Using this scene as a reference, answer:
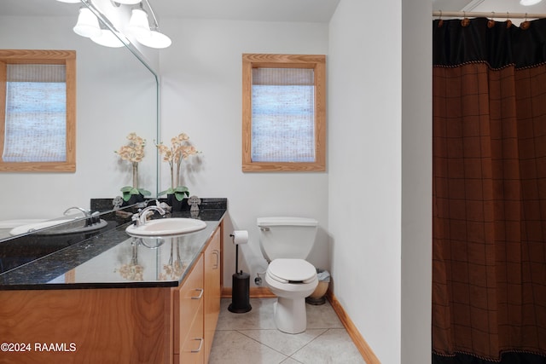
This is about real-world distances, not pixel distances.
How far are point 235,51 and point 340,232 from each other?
1938 millimetres

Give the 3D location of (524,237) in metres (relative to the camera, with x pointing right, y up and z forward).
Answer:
(1.45, -0.32, 1.56)

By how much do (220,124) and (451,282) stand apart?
2157mm

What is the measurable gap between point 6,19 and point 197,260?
1.10 m

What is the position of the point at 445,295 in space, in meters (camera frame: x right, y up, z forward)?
(0.91, -0.60, 1.43)

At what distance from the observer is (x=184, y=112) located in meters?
2.58

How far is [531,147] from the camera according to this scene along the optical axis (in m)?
1.56

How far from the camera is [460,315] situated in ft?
4.94

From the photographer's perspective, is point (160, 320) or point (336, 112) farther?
point (336, 112)

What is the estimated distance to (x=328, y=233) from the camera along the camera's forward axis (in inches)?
104

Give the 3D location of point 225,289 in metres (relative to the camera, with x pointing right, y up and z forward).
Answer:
(-0.45, -1.02, 2.58)

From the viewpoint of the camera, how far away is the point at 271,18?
2555 mm

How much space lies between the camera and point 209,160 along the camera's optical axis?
2.59m

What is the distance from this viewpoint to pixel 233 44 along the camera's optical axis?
8.50ft

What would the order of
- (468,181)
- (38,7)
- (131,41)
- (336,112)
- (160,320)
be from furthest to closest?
(336,112) > (131,41) > (468,181) > (38,7) > (160,320)

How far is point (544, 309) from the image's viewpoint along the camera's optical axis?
1.51 m

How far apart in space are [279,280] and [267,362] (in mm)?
486

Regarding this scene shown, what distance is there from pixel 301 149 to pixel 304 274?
4.04 feet

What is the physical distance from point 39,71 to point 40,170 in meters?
0.40

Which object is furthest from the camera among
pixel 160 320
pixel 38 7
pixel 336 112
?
pixel 336 112

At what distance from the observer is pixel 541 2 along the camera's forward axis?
171cm

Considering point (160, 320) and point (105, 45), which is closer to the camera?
point (160, 320)

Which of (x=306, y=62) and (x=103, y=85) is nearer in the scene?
(x=103, y=85)
